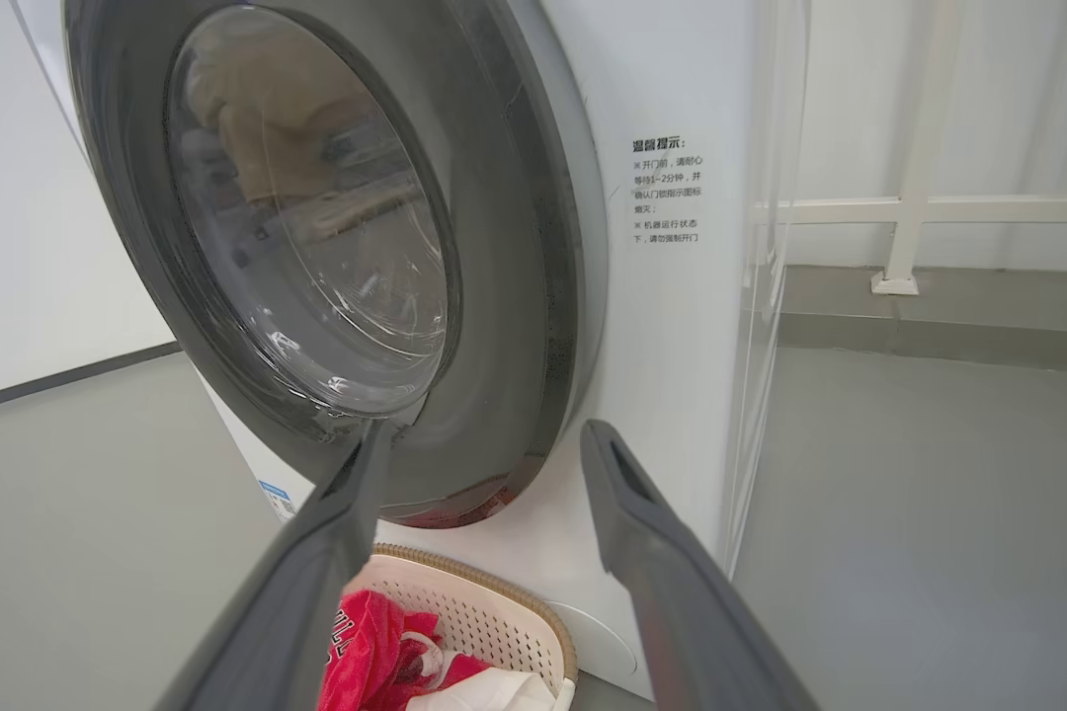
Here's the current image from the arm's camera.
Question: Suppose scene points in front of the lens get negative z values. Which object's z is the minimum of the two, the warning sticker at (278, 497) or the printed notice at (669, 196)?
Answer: The warning sticker.

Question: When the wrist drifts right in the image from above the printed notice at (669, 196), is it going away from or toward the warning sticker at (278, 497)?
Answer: Away from.

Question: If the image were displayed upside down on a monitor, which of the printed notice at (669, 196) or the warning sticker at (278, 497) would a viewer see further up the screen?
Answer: The warning sticker.

